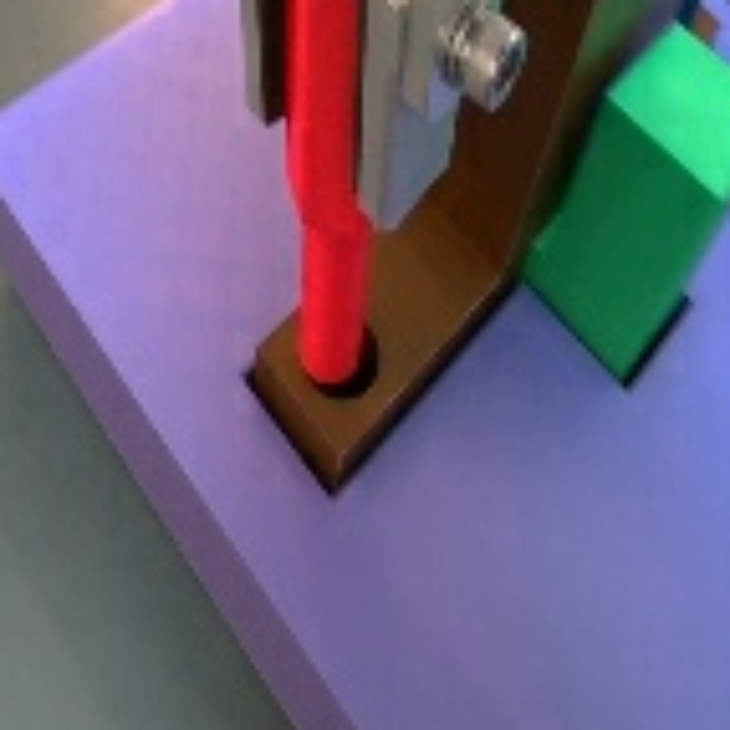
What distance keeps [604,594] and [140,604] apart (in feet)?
0.41

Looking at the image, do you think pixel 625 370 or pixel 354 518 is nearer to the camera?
pixel 354 518

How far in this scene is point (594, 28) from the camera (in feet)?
0.53

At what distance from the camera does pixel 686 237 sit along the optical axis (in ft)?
0.59

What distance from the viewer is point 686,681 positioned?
0.614 feet

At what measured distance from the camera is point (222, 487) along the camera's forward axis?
18.9 centimetres

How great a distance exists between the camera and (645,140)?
178 millimetres

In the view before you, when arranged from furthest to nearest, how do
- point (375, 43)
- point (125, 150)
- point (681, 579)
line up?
point (125, 150) → point (681, 579) → point (375, 43)

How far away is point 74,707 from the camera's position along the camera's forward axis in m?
0.21

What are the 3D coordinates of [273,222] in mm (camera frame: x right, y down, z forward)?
(-26, -30, 221)

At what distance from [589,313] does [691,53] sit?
5.4 centimetres

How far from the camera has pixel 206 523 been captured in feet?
0.64

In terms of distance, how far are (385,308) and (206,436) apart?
0.05 metres

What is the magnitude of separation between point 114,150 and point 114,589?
96mm

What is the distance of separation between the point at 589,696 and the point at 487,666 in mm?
23

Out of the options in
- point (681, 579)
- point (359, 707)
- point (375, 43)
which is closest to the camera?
point (375, 43)

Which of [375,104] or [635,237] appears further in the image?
[635,237]

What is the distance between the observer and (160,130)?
0.23 meters

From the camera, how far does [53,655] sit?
22.0 cm

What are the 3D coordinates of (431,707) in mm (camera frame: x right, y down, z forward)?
(14, 55, 177)

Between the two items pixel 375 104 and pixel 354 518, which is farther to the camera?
pixel 354 518

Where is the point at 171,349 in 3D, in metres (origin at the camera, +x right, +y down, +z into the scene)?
(-0.050, -0.003, 0.201)

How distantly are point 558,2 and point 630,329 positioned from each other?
7.2cm
